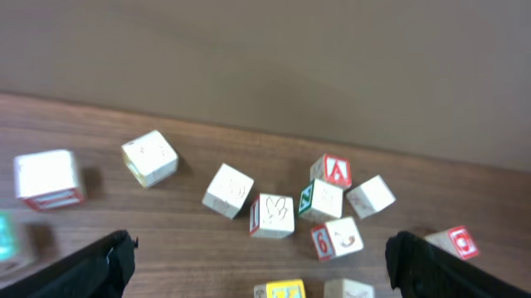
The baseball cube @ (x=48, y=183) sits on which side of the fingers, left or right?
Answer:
left
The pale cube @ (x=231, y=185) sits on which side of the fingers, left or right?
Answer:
left
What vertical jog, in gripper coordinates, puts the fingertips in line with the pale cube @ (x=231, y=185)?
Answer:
down: 4.8 centimetres
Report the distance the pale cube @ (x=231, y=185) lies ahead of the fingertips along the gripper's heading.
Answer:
~11.1 centimetres
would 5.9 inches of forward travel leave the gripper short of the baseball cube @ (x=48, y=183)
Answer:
no
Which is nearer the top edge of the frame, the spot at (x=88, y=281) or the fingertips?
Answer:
the fingertips
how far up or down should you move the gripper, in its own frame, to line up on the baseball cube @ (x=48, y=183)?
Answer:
down: 2.4 centimetres
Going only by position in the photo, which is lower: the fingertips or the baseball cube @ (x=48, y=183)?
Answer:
the fingertips
